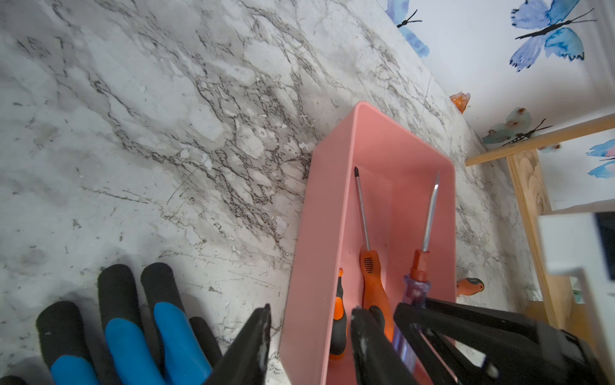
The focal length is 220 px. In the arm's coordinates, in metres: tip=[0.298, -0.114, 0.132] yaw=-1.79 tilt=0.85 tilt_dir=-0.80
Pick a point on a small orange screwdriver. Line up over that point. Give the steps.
Small orange screwdriver: at (376, 303)
Going straight down, the gripper lands at: (239, 281)
Error right in the picture ≈ 0.140 m
Error up in the picture ≈ -0.027 m
Picture right, in the arm's axes = (cos(yaw), sin(yaw)) = (cos(-1.79), sin(-1.79)) = (-0.217, -0.976)
Picture up, in the arm's axes = (-sin(yaw), cos(yaw)) = (0.976, -0.217)
Move = error right × picture right + error up × picture up = 0.140 × (-0.217, -0.976) + (-0.027) × (0.976, -0.217) = (-0.057, -0.131) m
Target = tip + move = (0.298, -0.114) + (-0.057, -0.131) = (0.241, -0.245) m
Distance to move = √((-0.057)² + (-0.131)²) = 0.143 m
Lined up before the move (within 0.02 m)? 0.143 ≥ 0.02, so no
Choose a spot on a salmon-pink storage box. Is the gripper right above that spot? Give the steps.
Salmon-pink storage box: at (368, 142)
Going straight down, the gripper lands at: (239, 281)
Error right in the picture ≈ 0.111 m
Error up in the picture ≈ 0.130 m
Picture right, in the arm's axes = (cos(yaw), sin(yaw)) = (cos(-1.79), sin(-1.79)) = (-0.217, -0.976)
Picture up, in the arm's axes = (-sin(yaw), cos(yaw)) = (0.976, -0.217)
Move = error right × picture right + error up × picture up = 0.111 × (-0.217, -0.976) + 0.130 × (0.976, -0.217) = (0.103, -0.137) m
Target = tip + move = (0.298, -0.114) + (0.103, -0.137) = (0.401, -0.251) m
Distance to move = √(0.103² + (-0.137)²) = 0.171 m
Lined up (within 0.02 m)? 0.171 ≥ 0.02, so no
